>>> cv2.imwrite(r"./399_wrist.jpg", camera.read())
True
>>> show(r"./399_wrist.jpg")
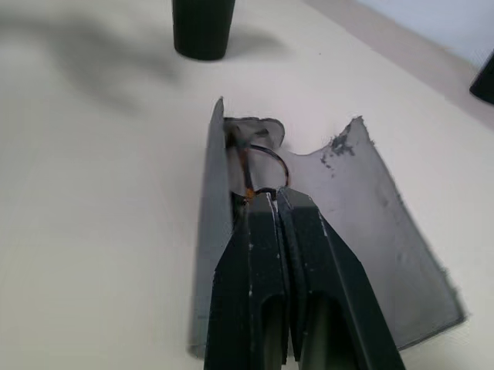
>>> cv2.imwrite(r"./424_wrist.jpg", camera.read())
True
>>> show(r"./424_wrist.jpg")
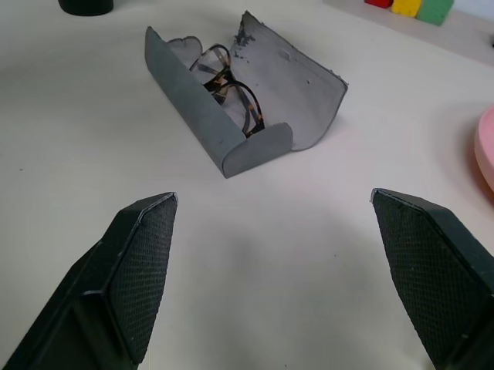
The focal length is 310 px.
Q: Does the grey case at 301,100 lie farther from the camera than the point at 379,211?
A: Yep.
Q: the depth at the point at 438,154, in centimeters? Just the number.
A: 24.6
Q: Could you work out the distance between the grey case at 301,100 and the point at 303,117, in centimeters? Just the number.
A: 1.4
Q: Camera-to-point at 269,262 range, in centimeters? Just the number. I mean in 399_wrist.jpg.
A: 6.3
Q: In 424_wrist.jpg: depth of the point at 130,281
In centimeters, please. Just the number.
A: 6.5
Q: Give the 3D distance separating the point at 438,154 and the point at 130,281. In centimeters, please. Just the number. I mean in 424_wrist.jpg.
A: 26.0
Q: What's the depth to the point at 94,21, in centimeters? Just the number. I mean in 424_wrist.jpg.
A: 36.5
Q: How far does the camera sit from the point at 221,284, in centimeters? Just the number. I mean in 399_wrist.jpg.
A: 6.1
